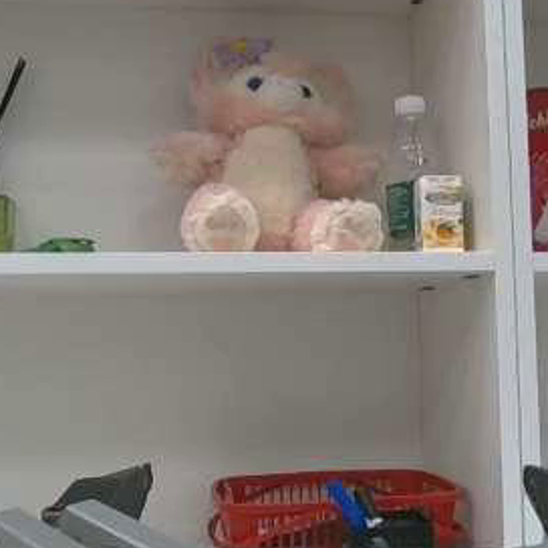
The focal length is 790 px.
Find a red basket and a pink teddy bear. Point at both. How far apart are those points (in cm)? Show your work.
Red basket: at (262, 510), depth ≈ 71.6 cm
Pink teddy bear: at (272, 164), depth ≈ 79.9 cm
Gap in the image plane ≈ 32.8 cm
Depth gap = 79.9 - 71.6 = 8.3 cm
Total distance = sqrt(gap in the image plane^2 + depth gap^2) = sqrt(32.8^2 + 8.3^2) = 33.8 cm
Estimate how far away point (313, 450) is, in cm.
90.3
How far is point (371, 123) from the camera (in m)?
0.935
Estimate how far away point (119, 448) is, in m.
0.869
